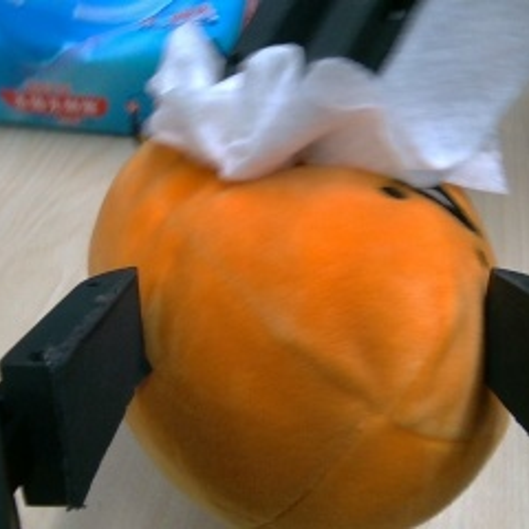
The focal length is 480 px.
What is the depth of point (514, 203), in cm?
24.4
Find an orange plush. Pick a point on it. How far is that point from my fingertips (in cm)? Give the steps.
Where the fingertips would meet: at (309, 296), depth ≈ 11.4 cm
Orange plush: at (318, 415), depth ≈ 8.8 cm
Ahead = object depth − fingertip depth = 8.8 − 11.4 = -2.6 cm
Right of the fingertips ≈ 0.0 cm
Down from the fingertips ≈ 2.0 cm
Straight-line distance = √(ahead² + right² + down²) = √((-2.6)² + 0.0² + 2.0²) = 3.3 cm
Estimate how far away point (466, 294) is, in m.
0.09
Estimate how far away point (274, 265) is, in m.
0.09
